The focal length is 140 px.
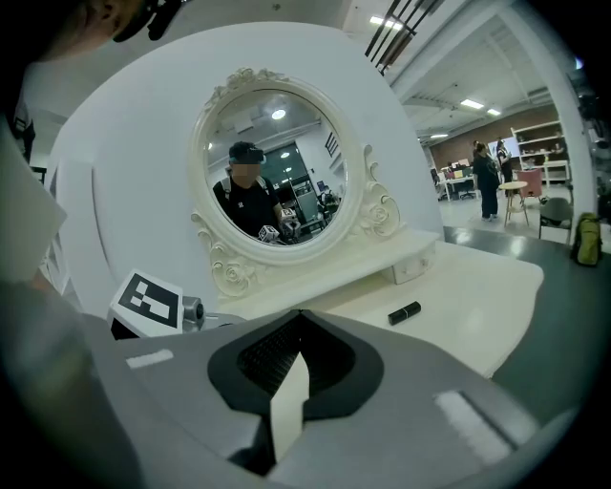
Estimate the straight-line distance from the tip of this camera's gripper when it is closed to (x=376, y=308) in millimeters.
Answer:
306

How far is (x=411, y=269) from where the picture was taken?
0.341 metres

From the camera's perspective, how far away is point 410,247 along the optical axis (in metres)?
0.348

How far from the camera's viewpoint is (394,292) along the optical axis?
13.25 inches

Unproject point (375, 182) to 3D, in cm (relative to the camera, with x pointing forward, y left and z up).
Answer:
(41.0, -22.5, 18.0)

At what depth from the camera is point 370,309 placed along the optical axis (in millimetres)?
321

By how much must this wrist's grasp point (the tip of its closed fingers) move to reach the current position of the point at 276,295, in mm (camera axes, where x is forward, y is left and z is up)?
(297, 74, -110)

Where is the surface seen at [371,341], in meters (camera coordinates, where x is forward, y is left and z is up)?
(0.061, -0.034, -0.052)

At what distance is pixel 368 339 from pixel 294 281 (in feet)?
1.293

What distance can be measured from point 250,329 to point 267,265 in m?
0.372

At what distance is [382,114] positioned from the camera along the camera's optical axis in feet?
1.378

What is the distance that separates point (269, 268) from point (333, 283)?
0.667ft

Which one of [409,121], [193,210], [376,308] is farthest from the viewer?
[409,121]

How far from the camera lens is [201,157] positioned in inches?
14.66

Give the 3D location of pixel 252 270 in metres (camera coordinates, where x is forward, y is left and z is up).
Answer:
(0.435, 0.162, -0.097)

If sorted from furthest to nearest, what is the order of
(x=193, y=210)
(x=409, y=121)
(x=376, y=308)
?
1. (x=409, y=121)
2. (x=193, y=210)
3. (x=376, y=308)

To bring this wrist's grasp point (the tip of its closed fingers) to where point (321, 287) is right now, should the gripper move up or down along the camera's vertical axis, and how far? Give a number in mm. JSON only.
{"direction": "down", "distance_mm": 66}

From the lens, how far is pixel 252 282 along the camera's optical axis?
440 mm

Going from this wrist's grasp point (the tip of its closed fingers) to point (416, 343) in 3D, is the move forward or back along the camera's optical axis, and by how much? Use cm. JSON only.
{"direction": "back", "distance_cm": 5.4}

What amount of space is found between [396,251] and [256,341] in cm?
41.1

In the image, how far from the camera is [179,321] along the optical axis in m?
0.093

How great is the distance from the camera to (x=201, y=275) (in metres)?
0.451

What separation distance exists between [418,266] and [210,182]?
0.688m

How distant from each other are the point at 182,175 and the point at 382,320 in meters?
0.726

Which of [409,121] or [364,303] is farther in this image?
[409,121]

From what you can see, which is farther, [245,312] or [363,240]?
[363,240]
